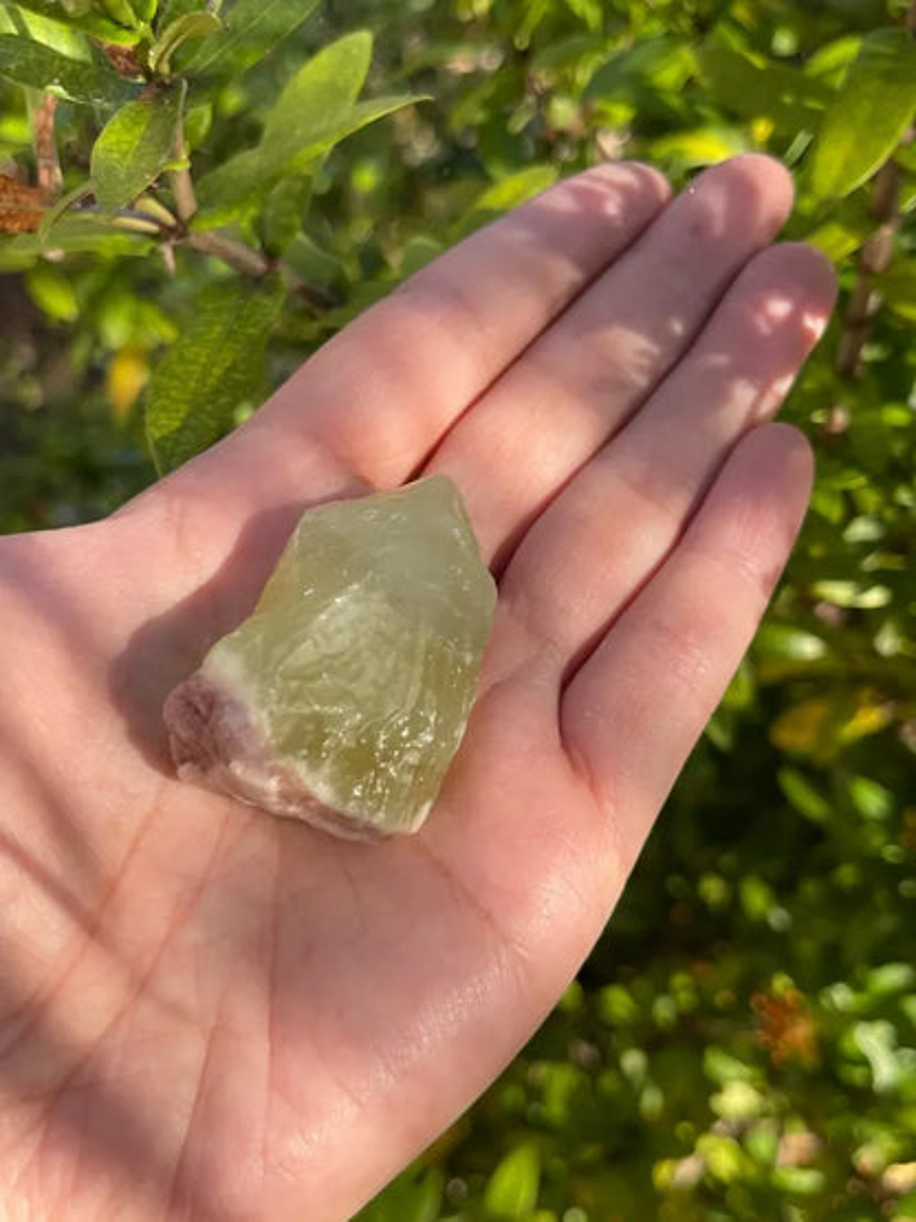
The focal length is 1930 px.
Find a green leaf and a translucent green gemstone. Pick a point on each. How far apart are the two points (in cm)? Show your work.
Green leaf: at (285, 157), depth: about 28.3 cm
Translucent green gemstone: at (346, 666), depth: about 28.3 cm
Offset in the image plane: about 7.5 cm
Depth offset = 28.3 - 28.3 = 0.0 cm
Distance = sqrt(offset in the image plane^2 + depth offset^2) = sqrt(7.5^2 + 0.0^2) = 7.5 cm
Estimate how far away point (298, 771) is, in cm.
27.4
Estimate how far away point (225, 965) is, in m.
0.261
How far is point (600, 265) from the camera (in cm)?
33.4
